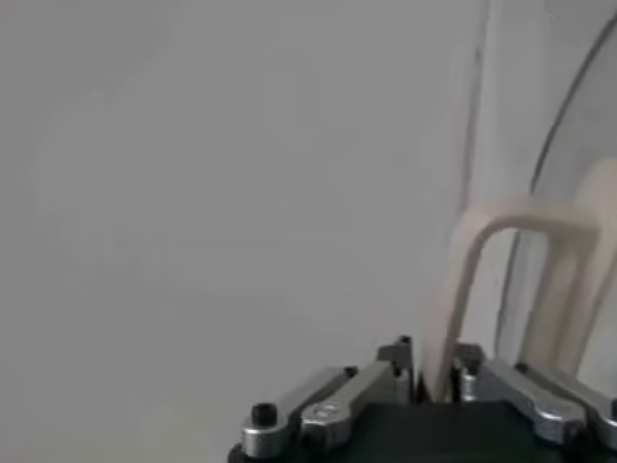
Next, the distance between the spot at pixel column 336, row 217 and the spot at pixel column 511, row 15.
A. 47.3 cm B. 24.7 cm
B
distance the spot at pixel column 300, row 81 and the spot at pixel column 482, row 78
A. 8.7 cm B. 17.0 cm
B
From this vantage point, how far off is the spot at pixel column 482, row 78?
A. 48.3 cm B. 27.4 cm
A
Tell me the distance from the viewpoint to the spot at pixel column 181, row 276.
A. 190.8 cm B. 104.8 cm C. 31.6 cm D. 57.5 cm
D
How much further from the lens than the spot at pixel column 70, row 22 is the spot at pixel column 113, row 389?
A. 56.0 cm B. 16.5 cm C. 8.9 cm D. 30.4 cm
C
